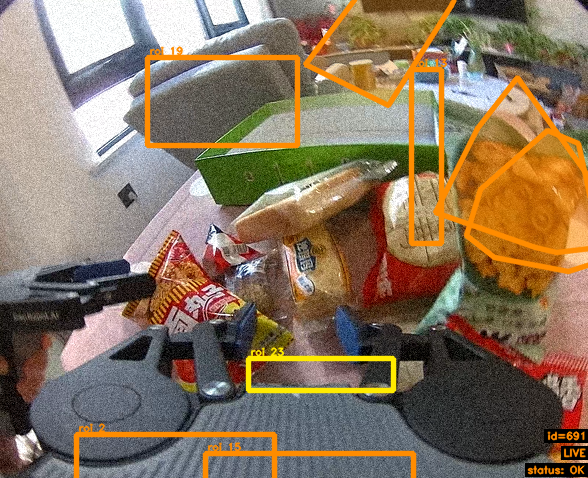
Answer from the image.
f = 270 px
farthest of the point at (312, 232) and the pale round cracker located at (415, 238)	the point at (312, 232)
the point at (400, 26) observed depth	161 cm
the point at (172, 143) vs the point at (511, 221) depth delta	71 cm
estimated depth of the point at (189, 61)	56 cm
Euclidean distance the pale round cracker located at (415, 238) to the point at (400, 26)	246 cm
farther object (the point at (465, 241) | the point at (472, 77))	the point at (472, 77)
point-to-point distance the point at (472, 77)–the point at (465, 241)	118 cm
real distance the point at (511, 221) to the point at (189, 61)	77 cm
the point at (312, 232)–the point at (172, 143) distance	79 cm
